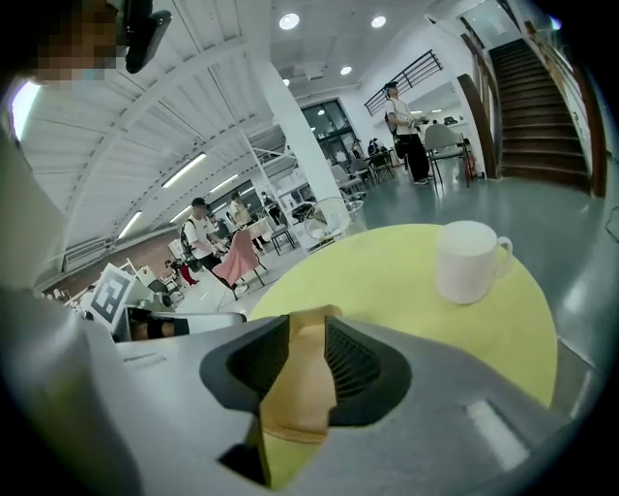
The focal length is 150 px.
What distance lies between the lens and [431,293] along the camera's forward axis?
7.29 inches

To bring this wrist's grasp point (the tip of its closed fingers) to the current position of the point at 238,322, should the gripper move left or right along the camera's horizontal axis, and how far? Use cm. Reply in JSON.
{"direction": "left", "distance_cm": 6.8}

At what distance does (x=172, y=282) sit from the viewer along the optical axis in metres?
3.410

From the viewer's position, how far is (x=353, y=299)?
0.871ft

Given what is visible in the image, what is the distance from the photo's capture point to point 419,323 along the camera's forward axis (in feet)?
0.528

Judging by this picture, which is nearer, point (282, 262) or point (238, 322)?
point (238, 322)

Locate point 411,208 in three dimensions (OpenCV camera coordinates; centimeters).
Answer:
(127.2, -43.6, 154.3)

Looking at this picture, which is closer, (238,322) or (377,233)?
(238,322)

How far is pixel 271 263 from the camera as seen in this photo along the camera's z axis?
2671mm

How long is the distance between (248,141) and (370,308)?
202.8 cm

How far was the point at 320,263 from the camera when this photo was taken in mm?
438

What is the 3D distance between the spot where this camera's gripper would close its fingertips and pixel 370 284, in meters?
0.219

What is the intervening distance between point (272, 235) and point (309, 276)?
2429 mm

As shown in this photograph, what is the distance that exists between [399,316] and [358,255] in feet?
0.697

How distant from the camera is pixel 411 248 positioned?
297mm

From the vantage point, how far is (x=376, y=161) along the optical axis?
3089mm

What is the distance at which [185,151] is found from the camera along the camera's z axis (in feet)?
7.103

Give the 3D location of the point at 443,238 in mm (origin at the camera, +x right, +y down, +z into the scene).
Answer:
(179, -7, 152)

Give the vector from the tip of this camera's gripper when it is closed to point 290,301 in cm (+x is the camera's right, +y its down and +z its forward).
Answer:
(-3.4, 8.8, 24.0)

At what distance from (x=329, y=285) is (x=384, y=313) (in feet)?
0.488

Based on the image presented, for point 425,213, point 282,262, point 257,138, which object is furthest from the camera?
point 282,262

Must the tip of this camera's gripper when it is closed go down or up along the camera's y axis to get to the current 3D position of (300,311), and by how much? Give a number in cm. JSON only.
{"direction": "down", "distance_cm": 5.2}

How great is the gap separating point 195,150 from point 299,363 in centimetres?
390.4

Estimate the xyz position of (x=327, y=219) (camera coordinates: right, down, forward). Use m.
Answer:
(0.252, -0.316, 1.817)

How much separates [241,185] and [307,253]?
11.857 ft

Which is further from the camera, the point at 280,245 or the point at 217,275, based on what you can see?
the point at 280,245

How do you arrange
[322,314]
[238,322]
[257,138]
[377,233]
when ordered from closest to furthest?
[238,322], [322,314], [377,233], [257,138]
